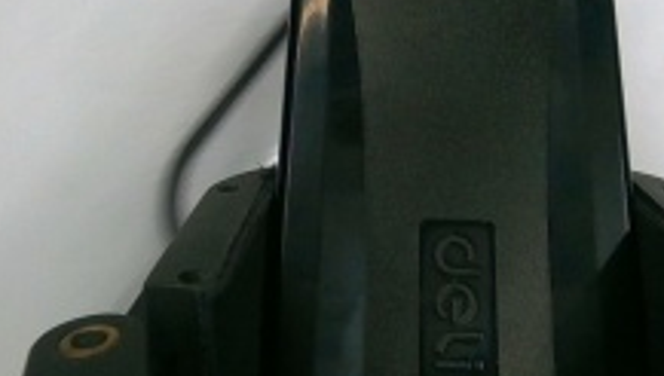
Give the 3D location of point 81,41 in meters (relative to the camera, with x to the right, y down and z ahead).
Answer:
(-0.052, -0.031, 0.142)

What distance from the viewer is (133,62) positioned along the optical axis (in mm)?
139

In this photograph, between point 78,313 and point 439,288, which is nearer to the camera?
point 439,288

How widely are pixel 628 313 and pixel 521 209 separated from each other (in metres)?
0.017

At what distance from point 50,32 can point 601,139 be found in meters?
0.116

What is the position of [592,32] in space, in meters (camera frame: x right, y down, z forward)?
(0.034, -0.020, 0.084)

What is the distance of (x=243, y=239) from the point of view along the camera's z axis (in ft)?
0.244

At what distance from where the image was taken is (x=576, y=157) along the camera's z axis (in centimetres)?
7.9

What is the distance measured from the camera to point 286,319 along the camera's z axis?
76 mm

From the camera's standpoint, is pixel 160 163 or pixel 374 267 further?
pixel 160 163

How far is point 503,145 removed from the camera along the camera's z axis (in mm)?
80

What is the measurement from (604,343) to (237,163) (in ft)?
0.255

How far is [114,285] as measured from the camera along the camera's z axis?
0.417 feet

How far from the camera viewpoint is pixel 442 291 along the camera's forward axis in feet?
0.245

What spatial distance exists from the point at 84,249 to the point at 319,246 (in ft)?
0.228

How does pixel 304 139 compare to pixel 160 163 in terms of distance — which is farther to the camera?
pixel 160 163

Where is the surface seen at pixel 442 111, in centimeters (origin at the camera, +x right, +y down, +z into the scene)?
(1.4, -1.0, 8.2)

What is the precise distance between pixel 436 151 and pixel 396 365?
1.01 inches

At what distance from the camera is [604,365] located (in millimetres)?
72

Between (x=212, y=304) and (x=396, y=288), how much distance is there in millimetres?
22

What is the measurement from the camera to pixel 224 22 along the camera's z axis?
5.47 inches
